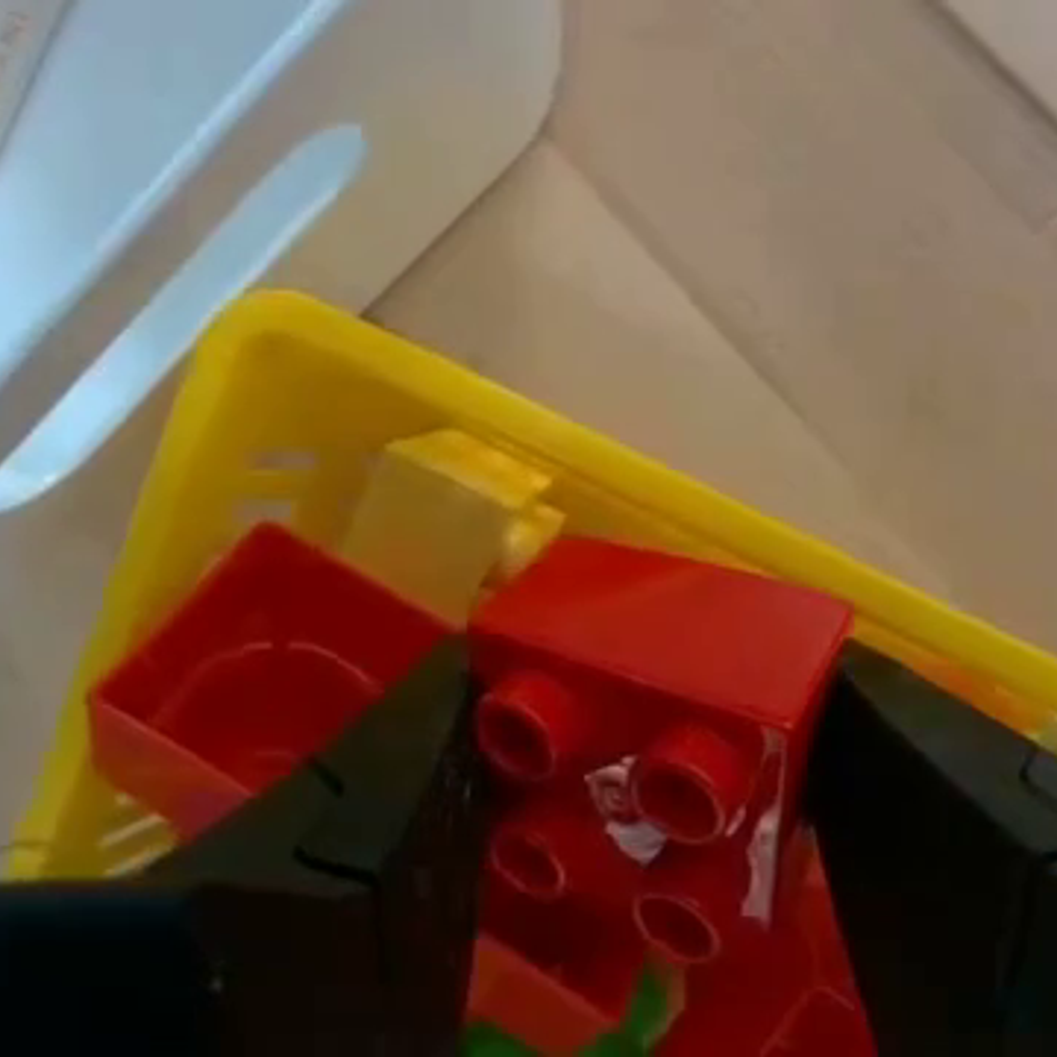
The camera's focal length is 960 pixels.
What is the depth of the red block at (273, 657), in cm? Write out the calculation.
Physical size ≈ 3.4 cm
Endpoints: (135, 796), (357, 574)
Size in the image = sqrt((357 - 135)^2 + (796 - 574)^2) = 314 px
Depth = focal length * physical size / size in the image = 960 * 3.4 / 314 = 10.4 cm
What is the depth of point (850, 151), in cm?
14.3
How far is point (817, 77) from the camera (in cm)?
14.2
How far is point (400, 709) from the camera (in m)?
0.084
